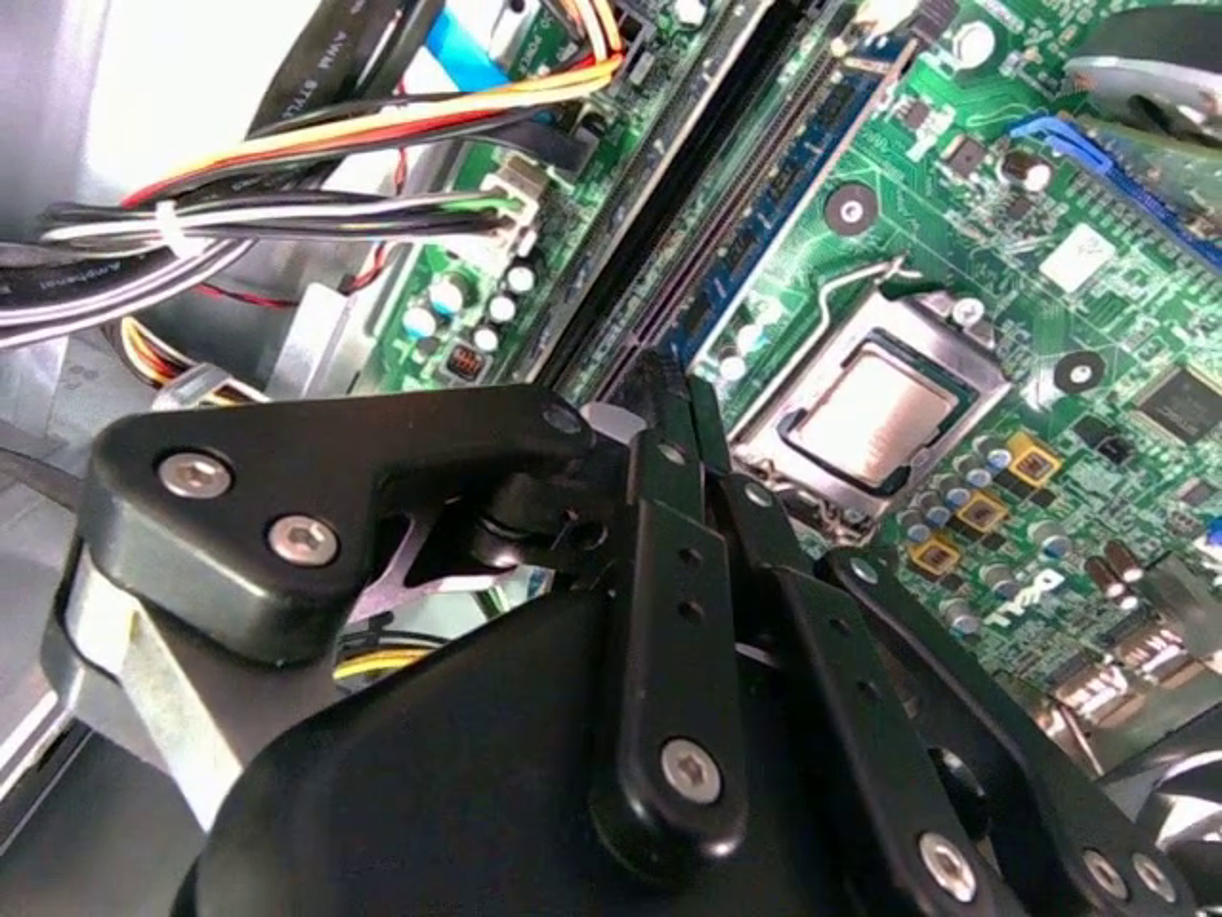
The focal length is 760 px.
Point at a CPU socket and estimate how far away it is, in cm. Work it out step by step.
Pixel: (863, 415)
Edges: (788, 488), (952, 325)
Size in the image = √((952 − 788)² + (488 − 325)²) = 231 px
True size ≈ 5.9 cm
Depth = focal length × true size ÷ size in the image = 760 × 5.9 ÷ 231 = 19.4 cm
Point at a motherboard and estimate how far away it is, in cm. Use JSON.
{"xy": [936, 276], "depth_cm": 17.9}
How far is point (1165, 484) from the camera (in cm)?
20.7
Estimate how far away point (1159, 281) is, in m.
0.178
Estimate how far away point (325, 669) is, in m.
0.077
